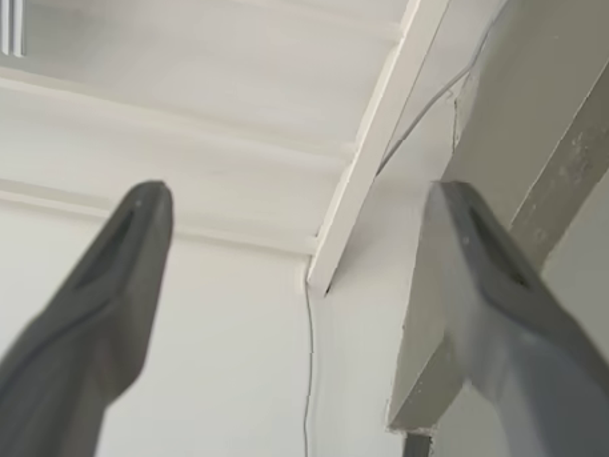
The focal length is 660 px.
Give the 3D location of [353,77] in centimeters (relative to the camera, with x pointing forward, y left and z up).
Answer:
(105.9, -8.2, 24.8)

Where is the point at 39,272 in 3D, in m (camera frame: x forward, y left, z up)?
(0.962, 0.391, -0.065)

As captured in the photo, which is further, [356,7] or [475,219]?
[356,7]

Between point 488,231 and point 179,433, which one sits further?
point 179,433

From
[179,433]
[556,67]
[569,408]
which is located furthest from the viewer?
[179,433]

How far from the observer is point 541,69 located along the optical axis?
0.79 meters

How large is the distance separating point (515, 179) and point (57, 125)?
2.176 feet

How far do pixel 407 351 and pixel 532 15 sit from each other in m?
0.54

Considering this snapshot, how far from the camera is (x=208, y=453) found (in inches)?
40.04

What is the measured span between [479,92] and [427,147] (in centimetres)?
17.1

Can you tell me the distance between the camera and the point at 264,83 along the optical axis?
1.05 metres

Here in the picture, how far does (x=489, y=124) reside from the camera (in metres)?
0.92

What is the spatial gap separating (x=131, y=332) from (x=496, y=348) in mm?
47

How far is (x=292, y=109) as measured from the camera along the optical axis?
3.501 feet

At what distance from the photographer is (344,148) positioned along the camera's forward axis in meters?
0.90

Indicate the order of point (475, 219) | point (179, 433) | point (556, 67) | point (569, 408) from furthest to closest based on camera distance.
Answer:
point (179, 433) → point (556, 67) → point (475, 219) → point (569, 408)

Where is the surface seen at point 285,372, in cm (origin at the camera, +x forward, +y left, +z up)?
(104.7, 2.9, -22.1)

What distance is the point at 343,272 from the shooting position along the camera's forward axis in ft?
3.52

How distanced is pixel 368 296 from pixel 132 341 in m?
1.00

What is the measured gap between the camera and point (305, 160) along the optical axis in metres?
1.06

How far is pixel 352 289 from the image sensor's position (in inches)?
42.38

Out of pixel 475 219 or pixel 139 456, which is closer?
pixel 475 219

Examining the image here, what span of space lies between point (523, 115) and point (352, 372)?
48.8cm
